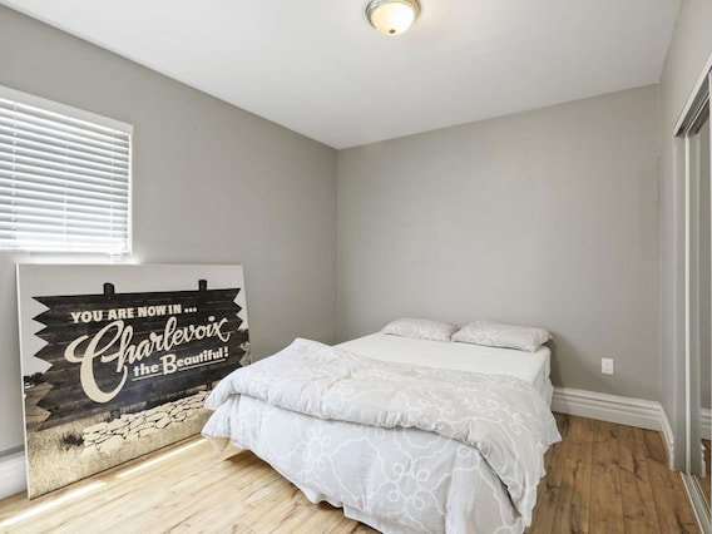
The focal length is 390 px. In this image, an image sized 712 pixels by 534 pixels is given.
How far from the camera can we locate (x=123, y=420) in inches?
88.6

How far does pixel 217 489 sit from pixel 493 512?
1377mm

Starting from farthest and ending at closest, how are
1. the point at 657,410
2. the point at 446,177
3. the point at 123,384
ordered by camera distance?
the point at 446,177, the point at 657,410, the point at 123,384

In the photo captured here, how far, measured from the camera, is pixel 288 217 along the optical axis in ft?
12.1

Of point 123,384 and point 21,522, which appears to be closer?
point 21,522

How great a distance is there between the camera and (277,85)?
9.34 feet

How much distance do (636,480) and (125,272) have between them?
10.4 feet

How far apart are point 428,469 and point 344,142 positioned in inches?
133

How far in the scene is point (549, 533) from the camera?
171cm

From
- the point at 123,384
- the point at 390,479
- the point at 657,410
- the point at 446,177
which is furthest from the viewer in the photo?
the point at 446,177

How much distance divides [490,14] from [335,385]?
2111 millimetres

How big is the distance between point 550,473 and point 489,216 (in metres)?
2.06

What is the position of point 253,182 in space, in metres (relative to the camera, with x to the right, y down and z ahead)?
(-0.89, -0.74, 3.33)

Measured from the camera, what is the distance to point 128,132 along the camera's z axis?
7.98 ft

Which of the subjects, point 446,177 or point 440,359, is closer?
point 440,359

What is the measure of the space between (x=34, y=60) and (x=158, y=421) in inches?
86.7

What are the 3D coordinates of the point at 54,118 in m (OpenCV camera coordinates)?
(-1.71, -0.84, 2.13)

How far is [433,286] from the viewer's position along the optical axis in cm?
377

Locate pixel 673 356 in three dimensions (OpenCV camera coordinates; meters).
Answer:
(1.89, 0.53, 2.37)

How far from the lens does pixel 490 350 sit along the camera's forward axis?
2.95 meters

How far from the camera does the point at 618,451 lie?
2498 millimetres

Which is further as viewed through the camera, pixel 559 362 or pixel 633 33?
pixel 559 362

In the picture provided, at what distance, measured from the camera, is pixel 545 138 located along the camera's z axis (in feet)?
10.7
